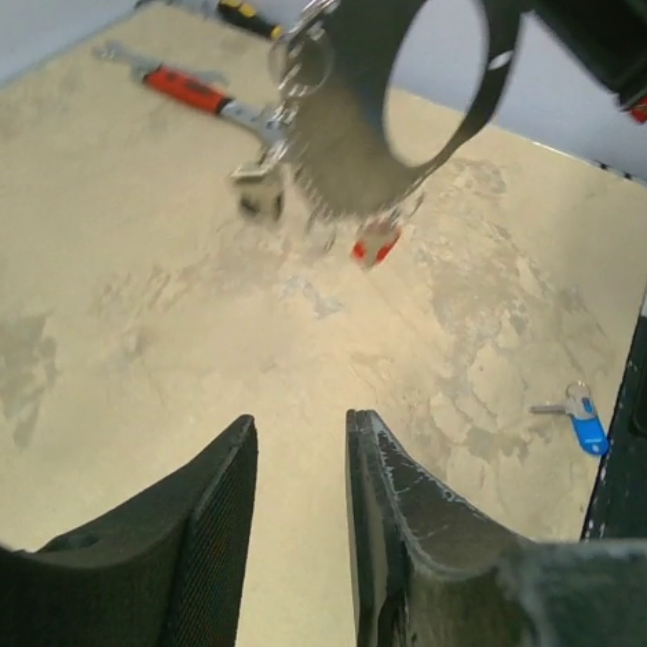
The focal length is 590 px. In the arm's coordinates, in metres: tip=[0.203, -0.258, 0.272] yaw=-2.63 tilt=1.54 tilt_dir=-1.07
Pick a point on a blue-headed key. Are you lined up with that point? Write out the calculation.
Blue-headed key: at (577, 406)
Where the gripper would land if lowered vertically: (283, 643)
Gap right in the picture ≈ 0.223 m
Gap up in the picture ≈ 0.170 m
Picture right, in the arm's axes = (cos(yaw), sin(yaw)) = (cos(-2.63), sin(-2.63)) = (-0.872, -0.490)
Picture up, in the arm's axes = (-sin(yaw), cos(yaw)) = (0.490, -0.872)
Move = gap right · picture right + gap up · picture up = 0.223 · (-0.872, -0.490) + 0.170 · (0.490, -0.872) = (-0.111, -0.258) m
New position = tip + move = (0.203, -0.258) + (-0.111, -0.258) = (0.092, -0.516) m
Length of the move = √((-0.111)² + (-0.258)²) = 0.281 m
Lined up (within 0.02 m)? 0.281 ≥ 0.02, so no
